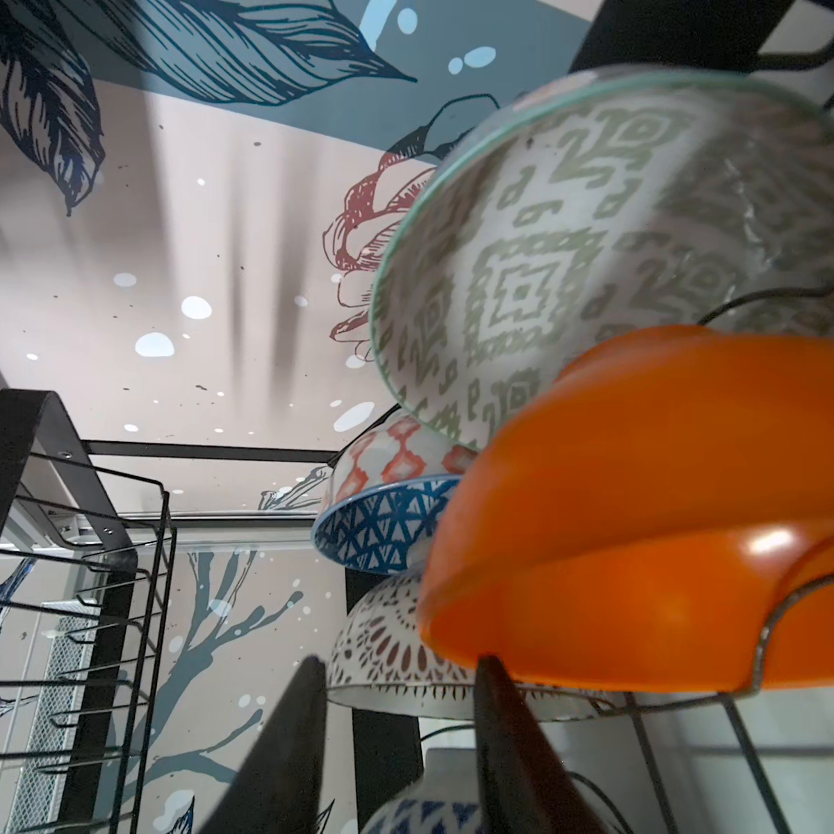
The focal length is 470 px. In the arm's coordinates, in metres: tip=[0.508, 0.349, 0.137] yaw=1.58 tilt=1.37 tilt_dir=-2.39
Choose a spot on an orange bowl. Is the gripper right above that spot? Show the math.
Orange bowl: at (714, 467)
Where the gripper would land: (755, 664)
Offset right in the picture ~ 0.059 m, after correcting for the viewing angle (in raw pixels, the point is left of the landing spot)
Offset up in the picture ~ 0.029 m
Picture right, in the arm's axes = (cos(yaw), sin(yaw)) = (cos(1.58), sin(1.58)) = (-0.009, 1.000)
Picture up, in the arm's axes = (-sin(yaw), cos(yaw)) = (-1.000, -0.009)
Move = offset right * picture right + offset up * picture up = 0.059 * (-0.009, 1.000) + 0.029 * (-1.000, -0.009) = (-0.030, 0.059) m
Goal = tip + move = (0.508, 0.349) + (-0.030, 0.059) = (0.478, 0.408) m
Length of the move = sqrt((-0.030)**2 + 0.059**2) = 0.066 m
Lined up (within 0.02 m)? 0.066 >= 0.02, so no
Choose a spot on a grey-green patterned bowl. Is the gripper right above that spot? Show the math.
Grey-green patterned bowl: at (645, 195)
Where the gripper would land: (755, 664)
Offset right in the picture ~ 0.016 m, after correcting for the viewing angle (in raw pixels, the point is left of the landing spot)
Offset up in the picture ~ 0.120 m
Picture right, in the arm's axes = (cos(yaw), sin(yaw)) = (cos(1.58), sin(1.58)) = (-0.009, 1.000)
Picture up, in the arm's axes = (-sin(yaw), cos(yaw)) = (-1.000, -0.009)
Move = offset right * picture right + offset up * picture up = 0.016 * (-0.009, 1.000) + 0.120 * (-1.000, -0.009) = (-0.120, 0.015) m
Goal = tip + move = (0.508, 0.349) + (-0.120, 0.015) = (0.388, 0.364) m
Length of the move = sqrt((-0.120)**2 + 0.015**2) = 0.121 m
Lined up (within 0.02 m)? 0.121 >= 0.02, so no
